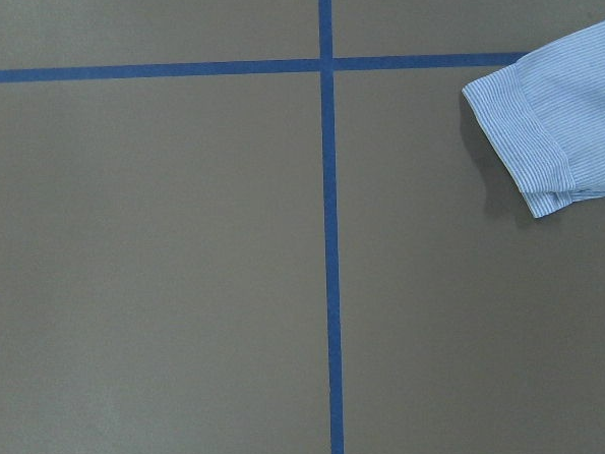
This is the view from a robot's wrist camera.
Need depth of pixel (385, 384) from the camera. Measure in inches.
Its depth is about 14.5 inches.

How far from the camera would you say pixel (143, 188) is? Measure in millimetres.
370 millimetres from the camera.

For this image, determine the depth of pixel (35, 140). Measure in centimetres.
I'd say 37.1 centimetres.

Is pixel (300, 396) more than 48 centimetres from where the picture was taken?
no

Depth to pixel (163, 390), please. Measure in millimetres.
The depth is 371 millimetres.

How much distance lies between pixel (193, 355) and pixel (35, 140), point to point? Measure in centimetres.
Somewhere around 21.0 centimetres.

